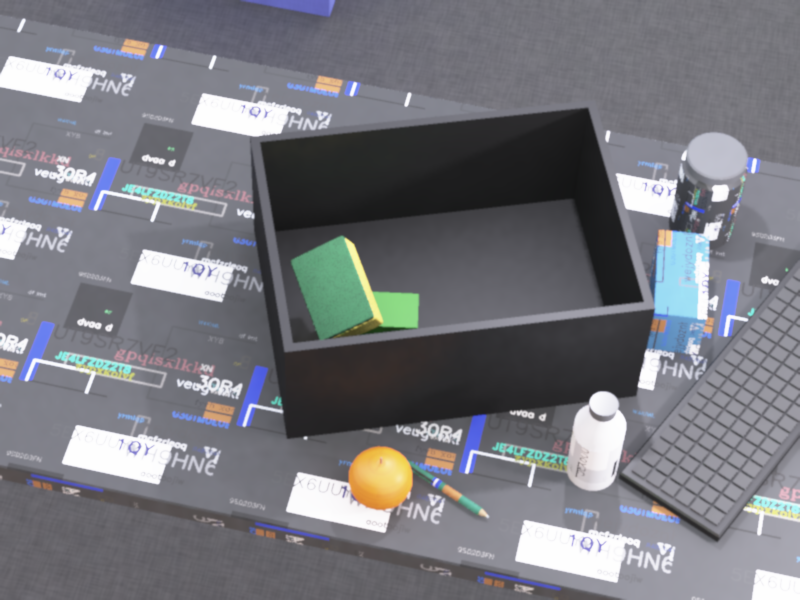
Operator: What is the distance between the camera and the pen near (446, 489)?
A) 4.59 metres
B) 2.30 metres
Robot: B
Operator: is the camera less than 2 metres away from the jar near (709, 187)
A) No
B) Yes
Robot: A
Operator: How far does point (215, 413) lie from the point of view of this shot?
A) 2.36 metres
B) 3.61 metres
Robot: A
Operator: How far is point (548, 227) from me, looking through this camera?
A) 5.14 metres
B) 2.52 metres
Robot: B
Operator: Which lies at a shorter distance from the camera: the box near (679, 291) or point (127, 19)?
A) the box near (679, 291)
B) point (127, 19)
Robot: A
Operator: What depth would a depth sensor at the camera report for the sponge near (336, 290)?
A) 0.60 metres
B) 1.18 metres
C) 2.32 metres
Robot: C
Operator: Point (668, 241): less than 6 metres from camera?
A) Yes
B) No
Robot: A
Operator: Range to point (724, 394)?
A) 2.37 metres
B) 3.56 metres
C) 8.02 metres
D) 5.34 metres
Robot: A
